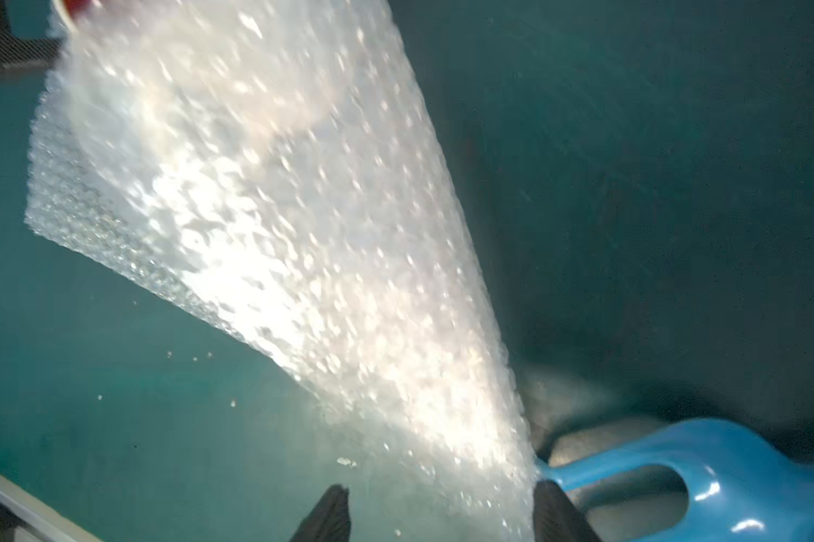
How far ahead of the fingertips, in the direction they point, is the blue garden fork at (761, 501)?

23 mm ahead.

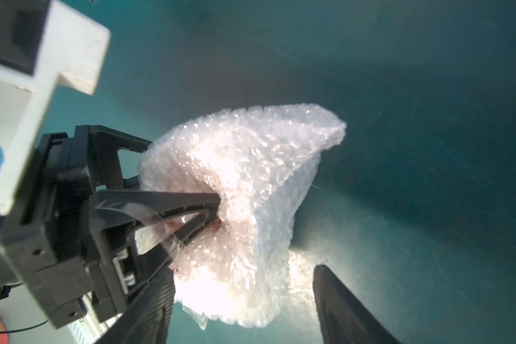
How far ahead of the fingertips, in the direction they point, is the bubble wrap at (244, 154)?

39 mm ahead.

